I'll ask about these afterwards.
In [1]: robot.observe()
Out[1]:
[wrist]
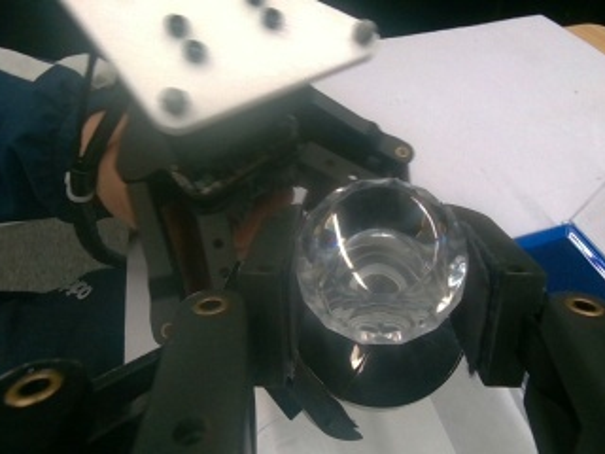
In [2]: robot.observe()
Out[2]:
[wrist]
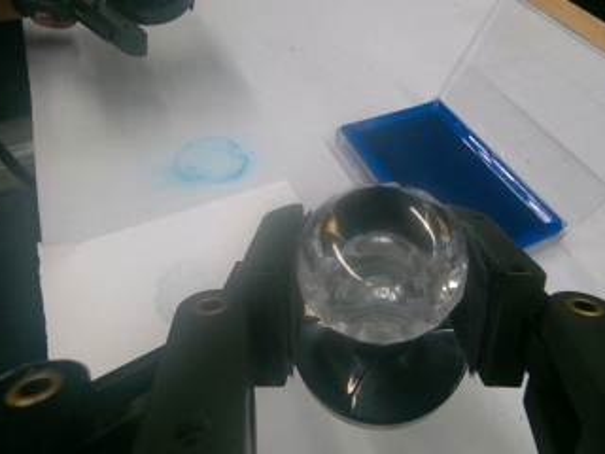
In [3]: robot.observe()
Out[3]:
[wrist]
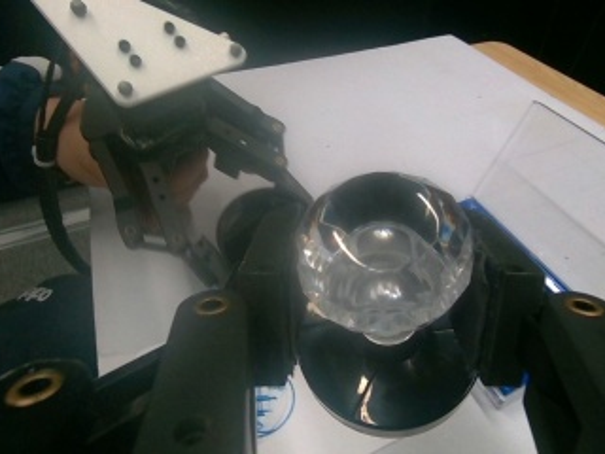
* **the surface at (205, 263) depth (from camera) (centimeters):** 21.2
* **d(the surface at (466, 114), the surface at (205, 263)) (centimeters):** 34.3
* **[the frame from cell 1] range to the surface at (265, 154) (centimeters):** 14.5
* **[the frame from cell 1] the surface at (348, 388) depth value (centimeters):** 9.3
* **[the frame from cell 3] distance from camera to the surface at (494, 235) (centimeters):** 8.4
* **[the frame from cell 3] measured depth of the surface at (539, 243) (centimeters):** 29.4
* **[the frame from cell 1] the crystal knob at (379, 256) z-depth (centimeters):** 8.6
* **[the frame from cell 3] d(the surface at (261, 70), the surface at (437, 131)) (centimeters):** 23.0
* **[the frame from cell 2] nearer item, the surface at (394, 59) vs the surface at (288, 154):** surface at (288, 154)
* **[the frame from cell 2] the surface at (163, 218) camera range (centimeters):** 25.4
